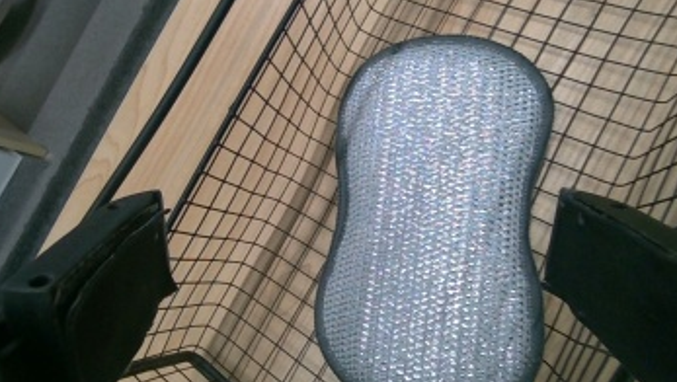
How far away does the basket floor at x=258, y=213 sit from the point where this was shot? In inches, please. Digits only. 9.4
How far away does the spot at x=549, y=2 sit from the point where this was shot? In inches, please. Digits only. 8.3
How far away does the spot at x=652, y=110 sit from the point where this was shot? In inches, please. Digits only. 7.4
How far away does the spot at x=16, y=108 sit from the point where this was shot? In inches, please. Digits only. 49.2
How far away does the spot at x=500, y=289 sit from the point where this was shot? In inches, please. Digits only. 6.9
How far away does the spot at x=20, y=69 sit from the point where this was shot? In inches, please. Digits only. 50.5
